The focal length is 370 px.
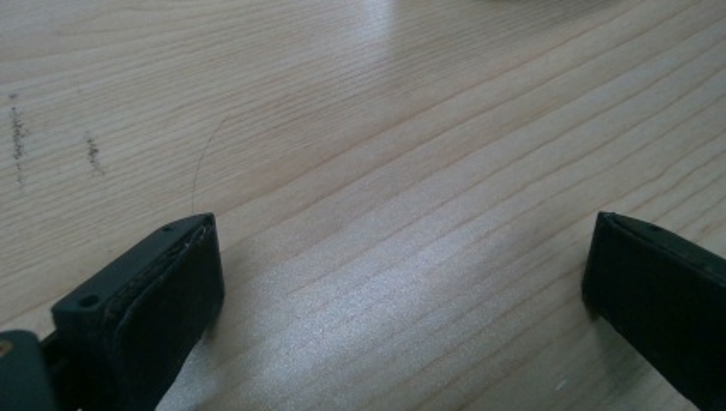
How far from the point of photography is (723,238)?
115 millimetres

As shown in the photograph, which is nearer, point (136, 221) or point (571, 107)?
point (136, 221)

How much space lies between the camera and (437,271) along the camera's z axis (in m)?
0.109

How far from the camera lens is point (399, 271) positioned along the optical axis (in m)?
0.108

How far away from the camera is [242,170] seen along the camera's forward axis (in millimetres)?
120

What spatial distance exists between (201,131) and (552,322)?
12.4 centimetres

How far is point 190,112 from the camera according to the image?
0.421 ft

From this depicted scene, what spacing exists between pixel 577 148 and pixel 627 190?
0.82 inches

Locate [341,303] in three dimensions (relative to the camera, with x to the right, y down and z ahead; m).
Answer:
(-0.006, 0.027, 0.104)

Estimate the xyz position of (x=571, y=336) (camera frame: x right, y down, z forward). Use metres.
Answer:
(0.057, 0.036, 0.102)

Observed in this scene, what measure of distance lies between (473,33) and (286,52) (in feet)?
0.244

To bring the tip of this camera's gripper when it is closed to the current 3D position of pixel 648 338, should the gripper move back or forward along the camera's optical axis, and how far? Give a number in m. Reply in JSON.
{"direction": "back", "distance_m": 0.039}

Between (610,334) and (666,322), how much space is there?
0.037 meters

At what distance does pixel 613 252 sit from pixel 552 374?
3.8cm

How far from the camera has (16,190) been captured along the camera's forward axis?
4.51 inches

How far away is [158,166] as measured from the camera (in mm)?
119

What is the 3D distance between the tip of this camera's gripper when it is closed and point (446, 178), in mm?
25

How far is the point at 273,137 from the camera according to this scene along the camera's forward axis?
4.92 inches

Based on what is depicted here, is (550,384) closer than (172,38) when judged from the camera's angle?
Yes

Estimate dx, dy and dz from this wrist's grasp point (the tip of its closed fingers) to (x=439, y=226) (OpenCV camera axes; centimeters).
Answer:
(1.4, -0.1, 0.1)

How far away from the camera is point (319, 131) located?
0.416 feet

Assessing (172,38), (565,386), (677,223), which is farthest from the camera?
(172,38)

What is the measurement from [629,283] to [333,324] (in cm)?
7.1

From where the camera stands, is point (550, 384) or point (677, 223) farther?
point (677, 223)

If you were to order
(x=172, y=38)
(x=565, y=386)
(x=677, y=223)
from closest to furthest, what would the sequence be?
(x=565, y=386)
(x=677, y=223)
(x=172, y=38)

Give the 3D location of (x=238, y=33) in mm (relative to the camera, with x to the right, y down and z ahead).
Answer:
(-48, -67, 144)

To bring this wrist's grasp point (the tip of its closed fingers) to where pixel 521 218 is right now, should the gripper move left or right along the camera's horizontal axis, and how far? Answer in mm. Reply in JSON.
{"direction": "right", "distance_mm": 40}
